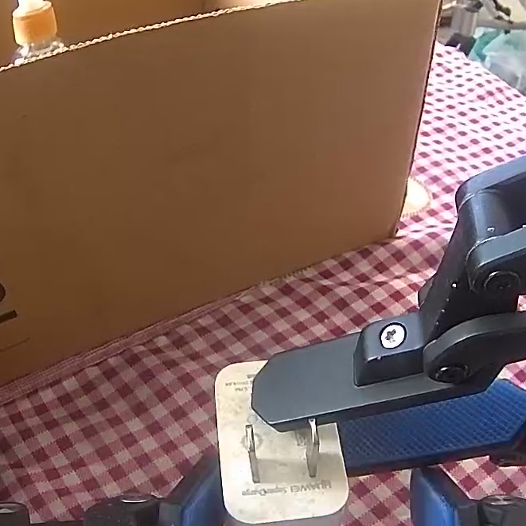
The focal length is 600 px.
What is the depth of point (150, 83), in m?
0.14
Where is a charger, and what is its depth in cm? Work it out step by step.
Pixel: (282, 485)
Opposite edges: (220, 476), (342, 460)
Size in pixels = sqrt((342 - 220)**2 + (476 - 460)**2) = 123 px
True size ~ 2.5 cm
Distance from the camera = focal length * true size / size in pixels = 600 * 2.5 / 123 = 12.2 cm
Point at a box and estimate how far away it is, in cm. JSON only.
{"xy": [65, 182], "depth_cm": 14.2}
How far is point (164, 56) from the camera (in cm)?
13.1
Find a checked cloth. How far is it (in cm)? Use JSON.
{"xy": [392, 278], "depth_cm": 22.2}
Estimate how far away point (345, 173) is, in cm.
19.7
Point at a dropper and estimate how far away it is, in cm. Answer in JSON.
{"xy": [33, 17], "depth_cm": 21.1}
